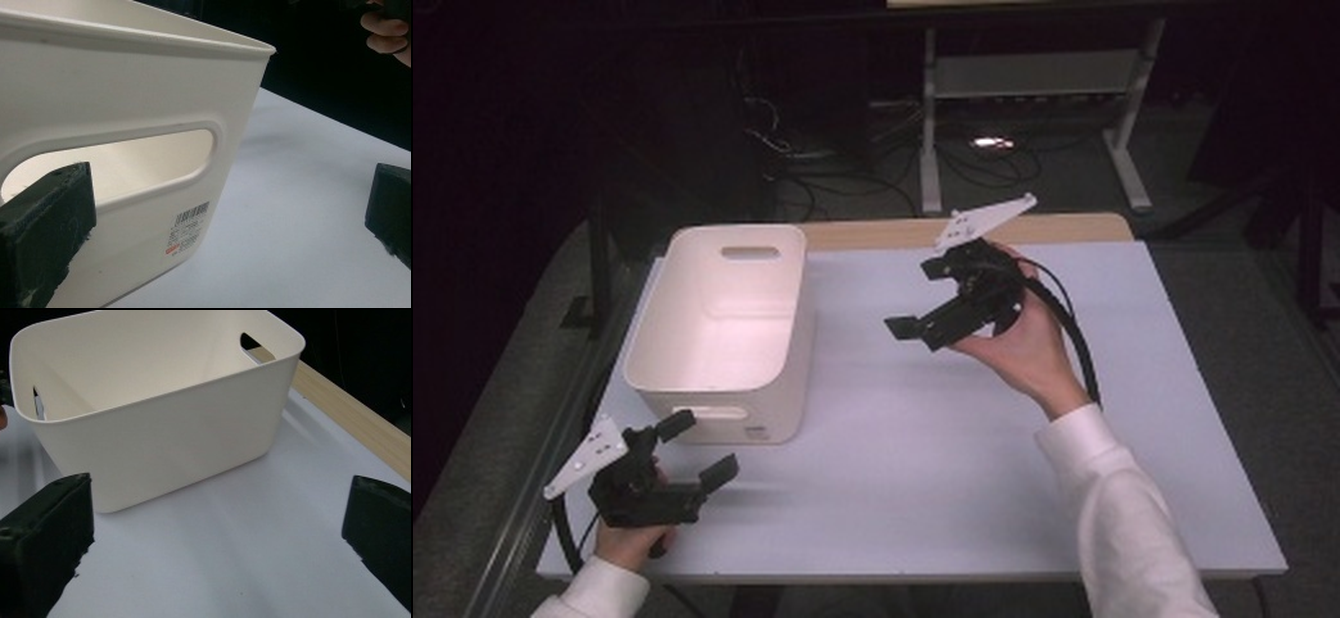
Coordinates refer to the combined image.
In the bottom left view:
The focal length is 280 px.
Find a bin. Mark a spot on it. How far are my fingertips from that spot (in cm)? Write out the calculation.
Where the fingertips would meet: at (211, 480), depth ~ 11.2 cm
Bin: at (175, 431), depth ~ 25.3 cm
Forward = object depth - fingertip depth = 25.3 - 11.2 = 14.1 cm
Right of the fingertips ~ -2.2 cm
Down from the fingertips ~ -3.6 cm
Total distance = sqrt(forward**2 + right**2 + down**2) = sqrt(14.1**2 + (-2.2)**2 + (-3.6)**2) = 14.7 cm
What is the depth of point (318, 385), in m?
0.449
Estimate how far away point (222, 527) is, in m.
0.301
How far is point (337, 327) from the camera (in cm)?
112.8
